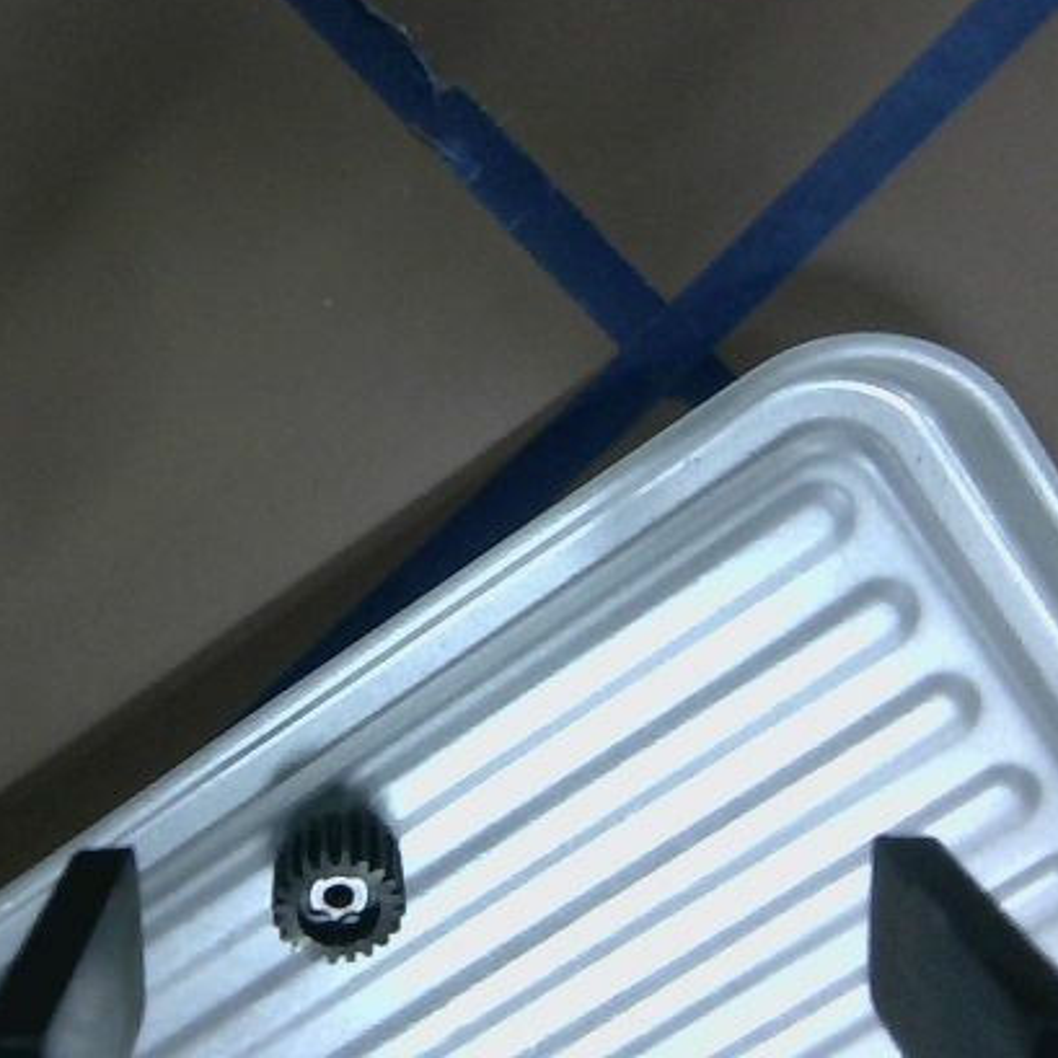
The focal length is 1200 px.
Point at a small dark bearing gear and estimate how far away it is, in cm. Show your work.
Pixel: (337, 888)
Edges: (327, 807), (344, 959)
Apparent span = √((344 - 327)² + (959 - 807)²) = 153 px
Actual span ≈ 2.4 cm
Distance from the camera = focal length × actual span / apparent span = 1200 × 2.4 / 153 = 18.8 cm
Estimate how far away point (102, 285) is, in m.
0.186
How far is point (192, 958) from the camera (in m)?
0.209
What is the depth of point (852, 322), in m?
0.187
